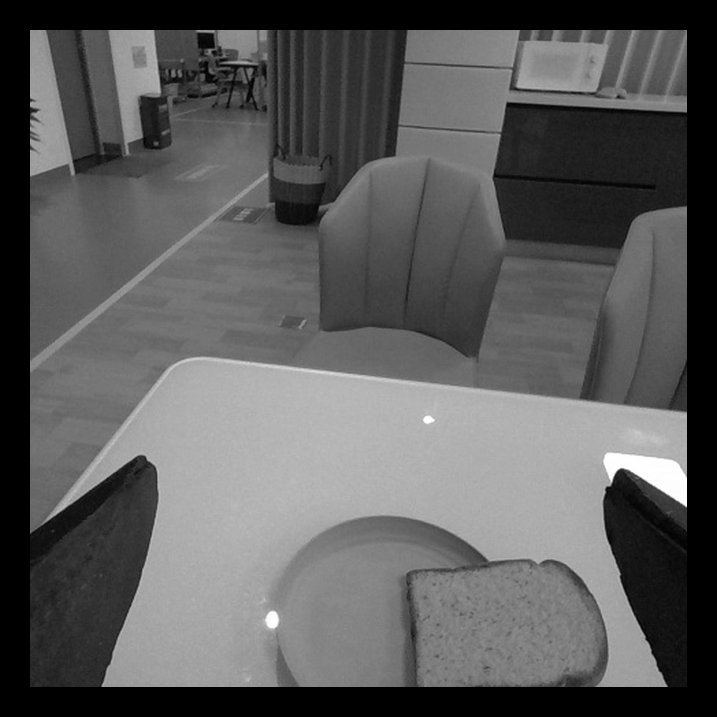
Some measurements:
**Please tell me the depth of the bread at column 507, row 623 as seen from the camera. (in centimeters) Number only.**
42.0

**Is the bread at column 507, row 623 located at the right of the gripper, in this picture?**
Yes

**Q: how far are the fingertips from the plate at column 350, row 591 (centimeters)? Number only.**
42.0

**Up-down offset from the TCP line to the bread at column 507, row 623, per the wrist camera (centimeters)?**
down: 31.3

